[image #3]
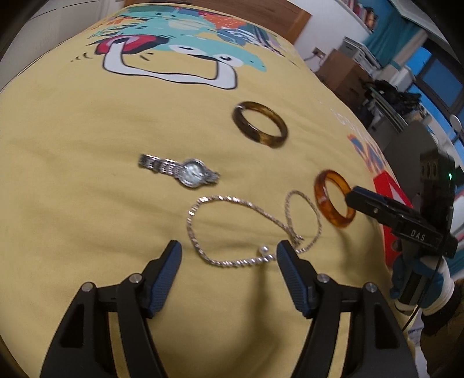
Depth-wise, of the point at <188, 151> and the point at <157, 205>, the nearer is the point at <157, 205>.
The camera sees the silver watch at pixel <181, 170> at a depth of 14.1 centimeters.
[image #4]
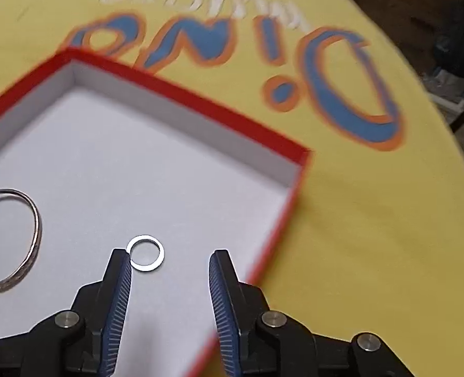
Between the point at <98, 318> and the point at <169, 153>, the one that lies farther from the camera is the point at <169, 153>.
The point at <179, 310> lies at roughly 16.1 centimeters from the camera.
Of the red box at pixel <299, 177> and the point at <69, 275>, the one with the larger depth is the red box at pixel <299, 177>.
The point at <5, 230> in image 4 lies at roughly 16.2 centimeters from the camera.
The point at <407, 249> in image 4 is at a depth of 20.8 centimeters.
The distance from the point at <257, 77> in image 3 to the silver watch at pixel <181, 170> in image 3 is 28.0 centimeters.
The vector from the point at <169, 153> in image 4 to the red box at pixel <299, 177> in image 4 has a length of 9.0 centimeters.
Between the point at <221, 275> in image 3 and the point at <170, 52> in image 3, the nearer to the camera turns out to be the point at <221, 275> in image 3.
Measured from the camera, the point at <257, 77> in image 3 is 29.4 centimeters away.
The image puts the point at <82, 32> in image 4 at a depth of 28.2 centimeters.
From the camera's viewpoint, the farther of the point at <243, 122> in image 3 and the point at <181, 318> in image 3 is the point at <243, 122> in image 3.
